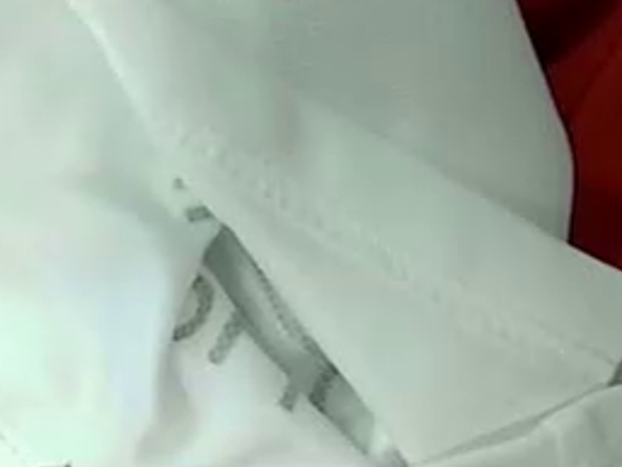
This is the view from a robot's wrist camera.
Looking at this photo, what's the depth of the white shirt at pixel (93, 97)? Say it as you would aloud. one hundred eighty-one millimetres
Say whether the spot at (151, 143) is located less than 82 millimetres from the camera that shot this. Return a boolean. false
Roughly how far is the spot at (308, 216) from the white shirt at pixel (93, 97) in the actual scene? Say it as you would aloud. forty-one millimetres
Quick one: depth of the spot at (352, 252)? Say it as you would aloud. one hundred seventy-six millimetres
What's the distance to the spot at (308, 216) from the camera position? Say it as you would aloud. one hundred seventy-six millimetres
